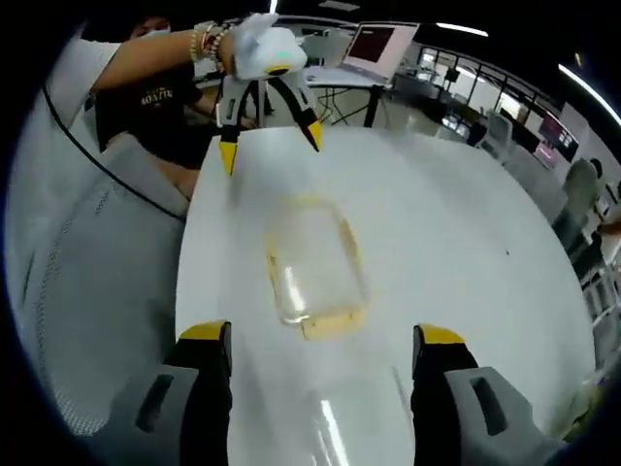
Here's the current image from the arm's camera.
the container located at (312, 262) depth (from camera):
254 mm
Euclidean the container located at (312, 262)–the spot at pixel (207, 79):
2019 mm
the spot at pixel (349, 382) depth value:
169 mm
nearer the camera, the spot at pixel (470, 266) or the spot at pixel (430, 118):
the spot at pixel (470, 266)
